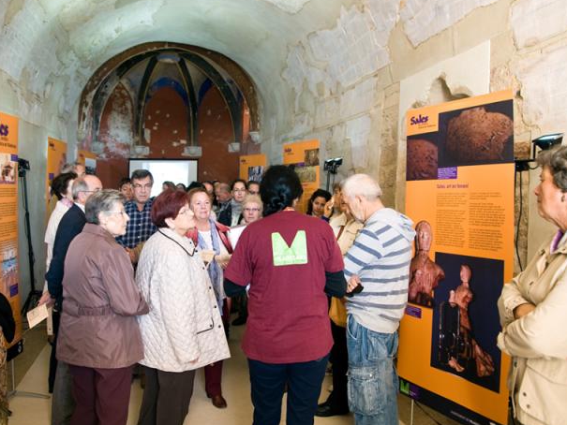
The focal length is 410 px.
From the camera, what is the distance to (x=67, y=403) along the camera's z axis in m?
2.57

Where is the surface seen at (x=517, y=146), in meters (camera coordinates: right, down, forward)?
(1.45, -0.41, 2.56)

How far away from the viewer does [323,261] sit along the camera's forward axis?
6.31 ft

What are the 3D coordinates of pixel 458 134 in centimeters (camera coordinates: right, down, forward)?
(106, -48, 251)

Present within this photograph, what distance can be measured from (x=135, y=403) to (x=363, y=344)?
2004mm

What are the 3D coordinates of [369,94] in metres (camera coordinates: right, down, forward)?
(0.91, -1.26, 4.37)

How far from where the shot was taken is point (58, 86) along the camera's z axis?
613cm

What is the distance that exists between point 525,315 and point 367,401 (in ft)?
3.46

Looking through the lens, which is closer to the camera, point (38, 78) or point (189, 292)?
point (189, 292)

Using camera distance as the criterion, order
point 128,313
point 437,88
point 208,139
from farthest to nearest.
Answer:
point 208,139, point 437,88, point 128,313

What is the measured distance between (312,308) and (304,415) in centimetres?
54

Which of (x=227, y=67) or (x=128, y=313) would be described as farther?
(x=227, y=67)

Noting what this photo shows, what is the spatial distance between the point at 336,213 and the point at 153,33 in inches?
213

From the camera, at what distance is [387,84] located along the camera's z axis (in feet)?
13.3

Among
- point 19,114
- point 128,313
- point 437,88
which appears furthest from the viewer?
point 19,114

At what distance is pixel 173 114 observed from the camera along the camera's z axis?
424 inches

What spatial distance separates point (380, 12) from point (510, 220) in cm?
256

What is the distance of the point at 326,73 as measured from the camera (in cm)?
527

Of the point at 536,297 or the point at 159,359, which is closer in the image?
the point at 536,297

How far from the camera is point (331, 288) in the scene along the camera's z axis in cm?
199

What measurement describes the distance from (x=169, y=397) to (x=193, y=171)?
880cm

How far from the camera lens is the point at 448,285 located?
2591 mm

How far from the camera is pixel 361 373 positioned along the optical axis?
227cm
